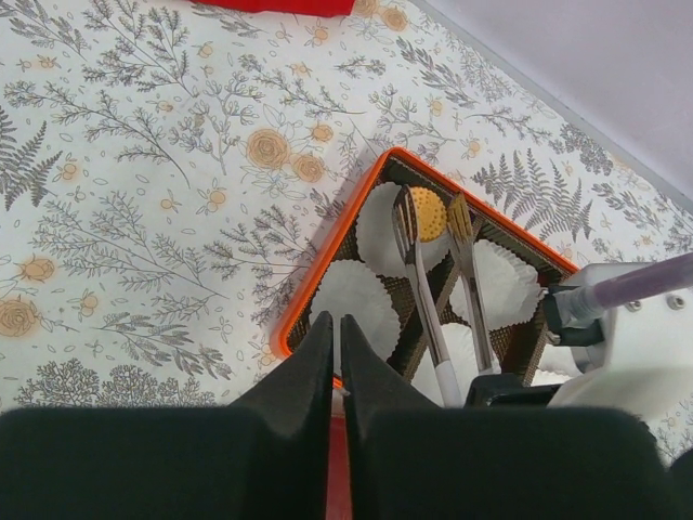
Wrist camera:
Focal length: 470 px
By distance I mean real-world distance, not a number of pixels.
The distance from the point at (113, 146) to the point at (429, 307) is 29.6cm.
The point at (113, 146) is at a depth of 38.5cm.
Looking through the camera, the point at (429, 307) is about 39.2cm away.
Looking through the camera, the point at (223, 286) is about 39.0cm away.
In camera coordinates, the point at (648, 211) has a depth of 55.7cm.
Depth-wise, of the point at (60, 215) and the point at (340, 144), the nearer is the point at (60, 215).
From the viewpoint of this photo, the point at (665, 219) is 56.3cm away.
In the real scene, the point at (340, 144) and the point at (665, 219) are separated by 41.5cm, point to point.
